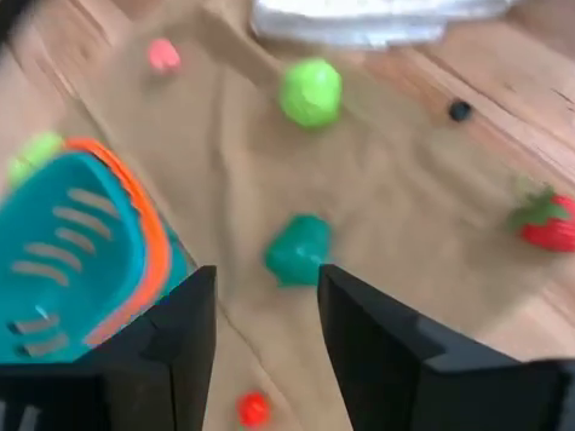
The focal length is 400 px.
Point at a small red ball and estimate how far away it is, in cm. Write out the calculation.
Position in the image: (253, 404)
Opposite edges: (237, 409), (269, 409)
Size in pixels = 269 - 237 = 32 px
True size ~ 2.4 cm
Distance from the camera = focal length * true size / size in pixels = 400 * 2.4 / 32 = 30.0 cm
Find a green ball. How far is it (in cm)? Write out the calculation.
Position in the image: (309, 97)
Opposite edges: (308, 127), (313, 60)
Size in pixels = sqrt((313 - 308)**2 + (127 - 60)**2) = 67 px
True size ~ 5.2 cm
Distance from the camera = focal length * true size / size in pixels = 400 * 5.2 / 67 = 31.0 cm
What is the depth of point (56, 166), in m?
0.34
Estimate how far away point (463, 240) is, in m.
0.27
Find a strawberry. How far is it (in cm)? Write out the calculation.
Position in the image: (548, 220)
Opposite edges: (539, 246), (565, 196)
Size in pixels = sqrt((565 - 539)**2 + (246 - 196)**2) = 56 px
True size ~ 3.2 cm
Distance from the camera = focal length * true size / size in pixels = 400 * 3.2 / 56 = 22.9 cm
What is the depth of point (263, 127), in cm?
35.4
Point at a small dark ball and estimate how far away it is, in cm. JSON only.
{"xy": [460, 110], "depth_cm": 27.5}
